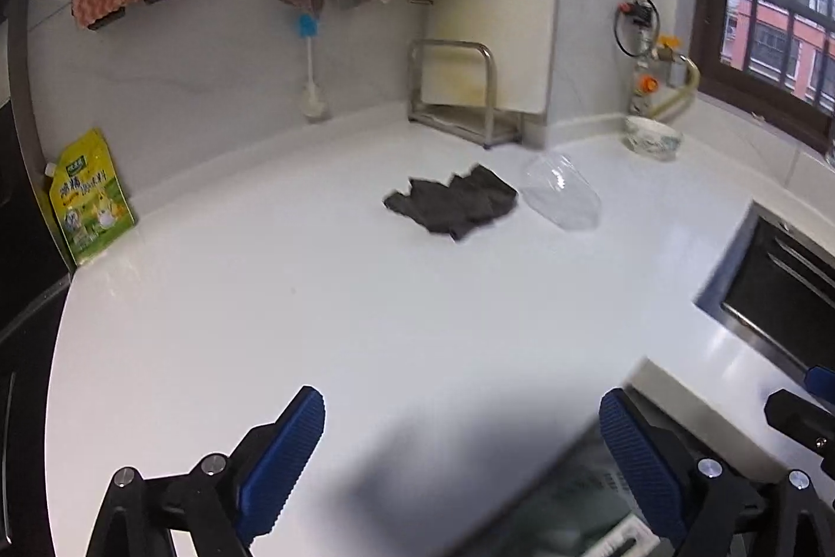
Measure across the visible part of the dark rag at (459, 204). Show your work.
Actual size ~ 12.3 cm
Edges: (404, 216), (517, 192)
Size in the image = sqrt((517 - 404)**2 + (216 - 192)**2) = 116 px
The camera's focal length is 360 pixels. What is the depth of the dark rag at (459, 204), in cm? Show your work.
Distance from the camera = focal length * actual size / size in the image = 360 * 12.3 / 116 = 38.2 cm
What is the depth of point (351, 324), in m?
0.258
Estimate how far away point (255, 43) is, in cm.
38.0
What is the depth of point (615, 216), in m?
0.393
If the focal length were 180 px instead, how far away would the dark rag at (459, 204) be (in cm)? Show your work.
Distance from the camera = focal length * actual size / size in the image = 180 * 12.3 / 116 = 19.1 cm
